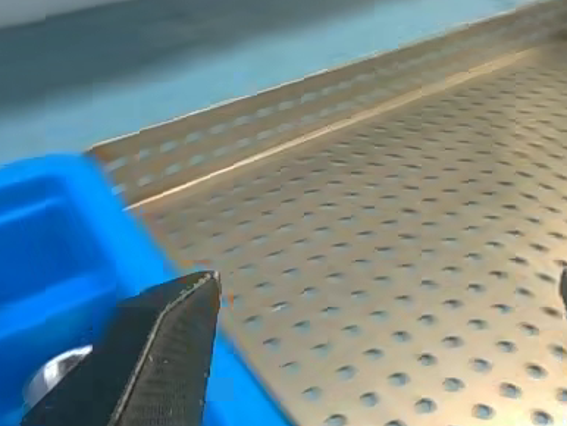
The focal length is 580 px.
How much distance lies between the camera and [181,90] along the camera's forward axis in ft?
1.404

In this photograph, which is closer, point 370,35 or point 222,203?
point 222,203

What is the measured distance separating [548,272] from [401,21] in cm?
31.7

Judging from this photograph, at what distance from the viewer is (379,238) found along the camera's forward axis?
286mm

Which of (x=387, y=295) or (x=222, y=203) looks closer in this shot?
(x=387, y=295)

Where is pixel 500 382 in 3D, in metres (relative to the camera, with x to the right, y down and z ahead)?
(0.084, 0.066, 0.217)

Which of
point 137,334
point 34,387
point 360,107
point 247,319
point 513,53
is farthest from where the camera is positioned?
point 513,53

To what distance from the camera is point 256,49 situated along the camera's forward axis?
476 mm

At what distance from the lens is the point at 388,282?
26.3cm

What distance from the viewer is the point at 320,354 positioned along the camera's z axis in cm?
23.6

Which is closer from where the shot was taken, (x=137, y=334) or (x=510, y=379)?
(x=137, y=334)

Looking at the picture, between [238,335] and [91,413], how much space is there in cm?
18.6

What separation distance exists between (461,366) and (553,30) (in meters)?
0.352

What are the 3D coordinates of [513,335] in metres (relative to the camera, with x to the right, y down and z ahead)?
(0.096, 0.051, 0.233)

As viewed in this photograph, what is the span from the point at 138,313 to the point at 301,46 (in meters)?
0.423

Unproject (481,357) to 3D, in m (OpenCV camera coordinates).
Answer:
(0.080, 0.059, 0.226)

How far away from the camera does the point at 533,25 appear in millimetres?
446

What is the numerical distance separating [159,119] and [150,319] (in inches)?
13.12

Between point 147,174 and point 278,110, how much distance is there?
0.283ft

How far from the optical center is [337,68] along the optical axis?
0.357 m

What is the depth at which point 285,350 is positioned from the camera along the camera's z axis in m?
0.238

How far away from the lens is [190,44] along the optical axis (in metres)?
0.489

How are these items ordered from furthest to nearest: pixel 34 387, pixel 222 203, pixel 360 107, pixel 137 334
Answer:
pixel 360 107, pixel 222 203, pixel 34 387, pixel 137 334
